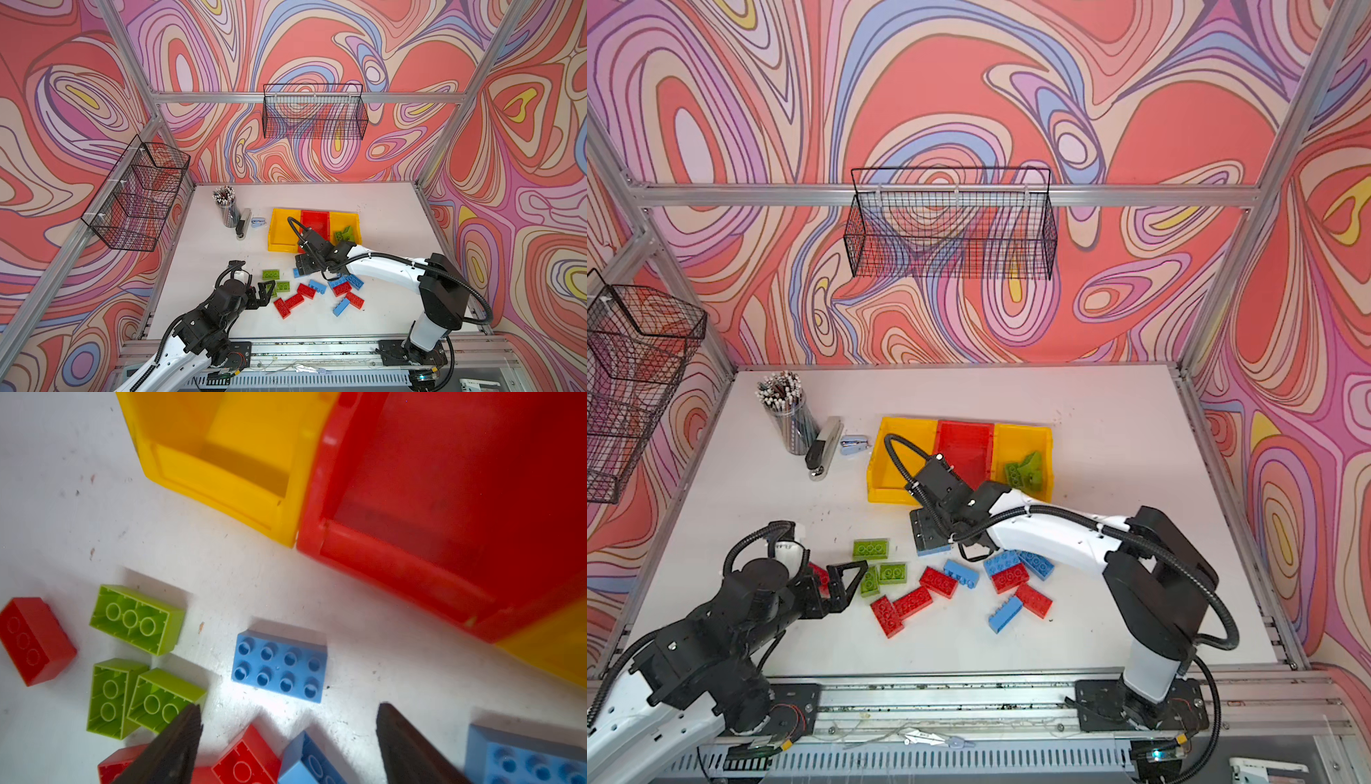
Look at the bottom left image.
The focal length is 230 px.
1. Please report the distance between the fingertips and the blue brick at pixel (279,664). I need it in centimetres. Leave out the unit.
6
